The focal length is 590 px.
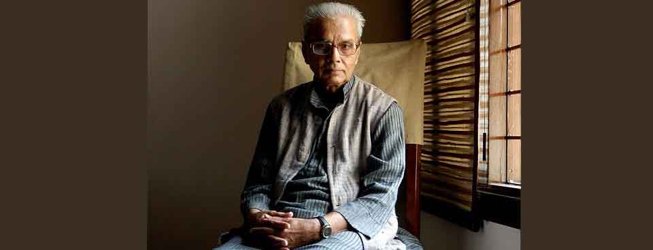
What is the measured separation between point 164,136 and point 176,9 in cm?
57

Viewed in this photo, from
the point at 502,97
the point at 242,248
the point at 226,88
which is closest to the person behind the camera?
the point at 242,248

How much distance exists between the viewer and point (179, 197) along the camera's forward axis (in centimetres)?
269

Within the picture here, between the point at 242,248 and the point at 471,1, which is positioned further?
the point at 471,1

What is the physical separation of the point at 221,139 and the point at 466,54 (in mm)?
1208

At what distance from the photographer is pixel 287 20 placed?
2.70 metres

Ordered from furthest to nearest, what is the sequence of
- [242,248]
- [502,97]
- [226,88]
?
[226,88], [502,97], [242,248]

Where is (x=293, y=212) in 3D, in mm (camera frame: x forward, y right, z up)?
(1697, -95, -251)

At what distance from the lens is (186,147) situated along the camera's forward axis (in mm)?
2684

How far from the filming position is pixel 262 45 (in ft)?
8.82

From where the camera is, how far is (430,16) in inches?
94.0

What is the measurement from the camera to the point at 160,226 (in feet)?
8.80

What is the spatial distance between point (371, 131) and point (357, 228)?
1.04 feet

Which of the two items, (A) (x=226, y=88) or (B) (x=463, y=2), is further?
(A) (x=226, y=88)

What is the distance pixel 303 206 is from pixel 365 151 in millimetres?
247

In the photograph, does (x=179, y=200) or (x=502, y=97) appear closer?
(x=502, y=97)

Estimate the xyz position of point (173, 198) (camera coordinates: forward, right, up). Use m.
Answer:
(2.69, -0.70, -0.34)

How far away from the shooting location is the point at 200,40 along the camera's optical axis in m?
2.66

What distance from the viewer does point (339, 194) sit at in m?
1.71

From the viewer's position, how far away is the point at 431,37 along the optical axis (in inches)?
93.3

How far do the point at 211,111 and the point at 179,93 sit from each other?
16 cm

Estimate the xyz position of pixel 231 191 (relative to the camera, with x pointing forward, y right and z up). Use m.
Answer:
(2.72, -0.44, -0.31)

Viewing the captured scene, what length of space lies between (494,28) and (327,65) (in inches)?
23.4
